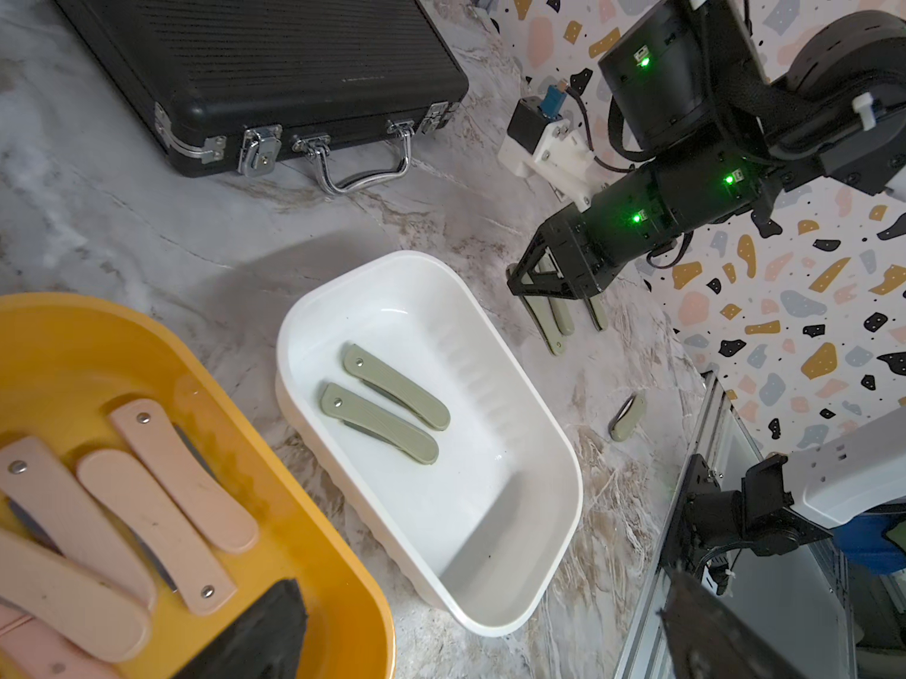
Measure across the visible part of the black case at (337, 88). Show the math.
Real size ≈ 28.5 cm
Opposite edges: (118, 88), (467, 88)
Size in pixels = 467 − 118 = 349 px
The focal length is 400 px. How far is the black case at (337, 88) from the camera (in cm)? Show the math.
Distance from the camera = focal length × real size ÷ size in pixels = 400 × 28.5 ÷ 349 = 32.7 cm
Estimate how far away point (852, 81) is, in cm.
19.7
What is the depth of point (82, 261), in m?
0.229
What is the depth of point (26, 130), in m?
0.232
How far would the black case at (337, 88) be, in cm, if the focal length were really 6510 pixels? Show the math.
Distance from the camera = focal length × real size ÷ size in pixels = 6510 × 28.5 ÷ 349 = 531.6 cm
